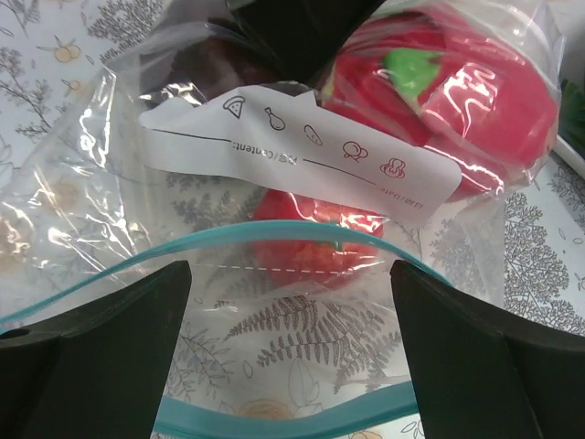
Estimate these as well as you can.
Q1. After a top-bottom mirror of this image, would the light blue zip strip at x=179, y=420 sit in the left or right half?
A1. left

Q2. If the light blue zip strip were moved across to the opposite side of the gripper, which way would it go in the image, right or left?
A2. right

